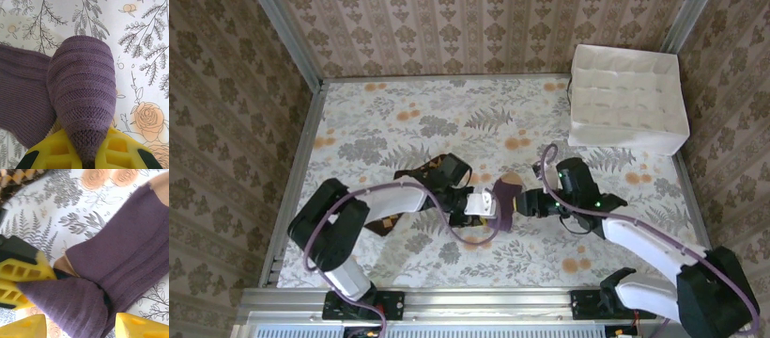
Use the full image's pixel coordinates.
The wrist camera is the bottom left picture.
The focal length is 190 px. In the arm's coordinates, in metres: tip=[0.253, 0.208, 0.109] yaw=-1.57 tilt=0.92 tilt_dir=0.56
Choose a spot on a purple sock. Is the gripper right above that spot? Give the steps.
Purple sock: at (150, 241)
Spot straight below the gripper: (143, 314)
Error right in the image ≈ 0.019 m
Error up in the image ≈ 0.062 m
Image right, in the arm's axes = (cos(yaw), sin(yaw)) = (cos(-1.57), sin(-1.57)) = (0.001, -1.000)
Image up, in the arm's axes = (-sin(yaw), cos(yaw)) = (1.000, 0.001)
Move = error right × image right + error up × image up = 0.019 × (0.001, -1.000) + 0.062 × (1.000, 0.001) = (0.062, -0.019) m
New position = tip + move = (0.253, 0.208) + (0.062, -0.019) = (0.315, 0.189) m
Distance to move = √(0.062² + (-0.019)²) = 0.065 m
Lined up (within 0.02 m)? 0.065 ≥ 0.02, so no
